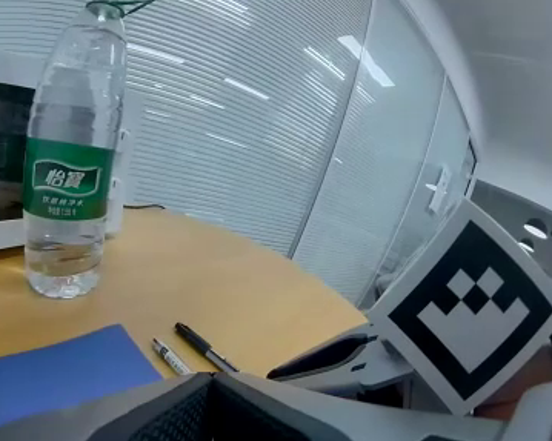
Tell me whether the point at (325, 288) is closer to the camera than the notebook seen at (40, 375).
No
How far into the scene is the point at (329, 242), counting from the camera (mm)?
1517
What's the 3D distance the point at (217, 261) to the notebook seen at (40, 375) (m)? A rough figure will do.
0.35
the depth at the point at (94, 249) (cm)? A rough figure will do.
19
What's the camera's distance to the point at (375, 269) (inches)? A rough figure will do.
82
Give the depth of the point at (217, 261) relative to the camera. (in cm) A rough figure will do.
43
